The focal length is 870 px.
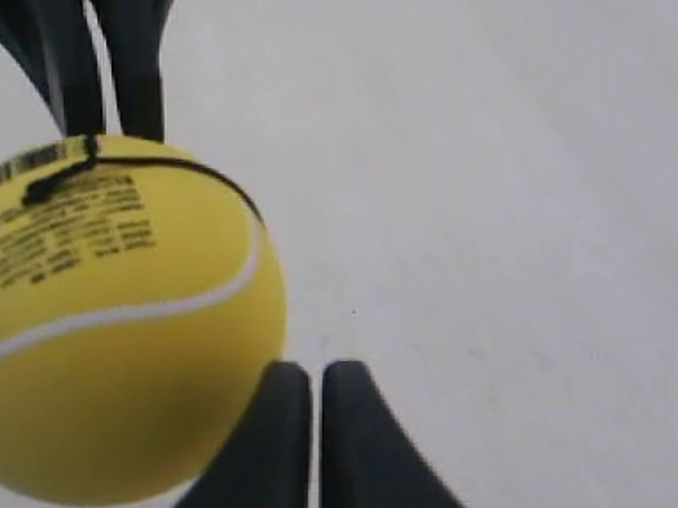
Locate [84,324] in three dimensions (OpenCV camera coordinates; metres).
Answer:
(-0.036, 0.010, 0.123)

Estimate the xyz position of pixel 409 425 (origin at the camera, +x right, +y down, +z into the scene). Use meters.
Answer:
(0.028, 0.069, 0.358)

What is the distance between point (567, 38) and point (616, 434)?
35.3 cm

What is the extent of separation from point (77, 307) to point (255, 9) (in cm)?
54.3

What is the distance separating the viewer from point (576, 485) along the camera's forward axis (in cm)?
34.3

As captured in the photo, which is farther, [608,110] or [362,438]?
[608,110]

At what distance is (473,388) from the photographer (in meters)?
0.375

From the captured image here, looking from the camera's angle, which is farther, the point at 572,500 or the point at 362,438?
the point at 572,500

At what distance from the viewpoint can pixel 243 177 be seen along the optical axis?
1.565 ft

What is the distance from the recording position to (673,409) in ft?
1.227

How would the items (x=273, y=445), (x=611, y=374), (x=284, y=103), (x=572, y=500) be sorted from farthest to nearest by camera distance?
(x=284, y=103), (x=611, y=374), (x=572, y=500), (x=273, y=445)

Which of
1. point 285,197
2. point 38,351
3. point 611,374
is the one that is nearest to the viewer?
point 38,351

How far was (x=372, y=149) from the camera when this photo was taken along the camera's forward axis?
0.505 m

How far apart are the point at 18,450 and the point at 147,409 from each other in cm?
1.9

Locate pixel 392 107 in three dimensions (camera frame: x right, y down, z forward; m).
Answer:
(0.033, -0.092, 0.541)

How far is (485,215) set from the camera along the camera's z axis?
464mm

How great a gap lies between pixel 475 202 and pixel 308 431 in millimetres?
384

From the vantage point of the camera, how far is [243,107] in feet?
1.744

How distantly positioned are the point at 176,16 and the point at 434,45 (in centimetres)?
18.7

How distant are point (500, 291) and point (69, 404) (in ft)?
1.040

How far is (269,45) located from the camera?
59.3 centimetres

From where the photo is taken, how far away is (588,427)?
0.364 m
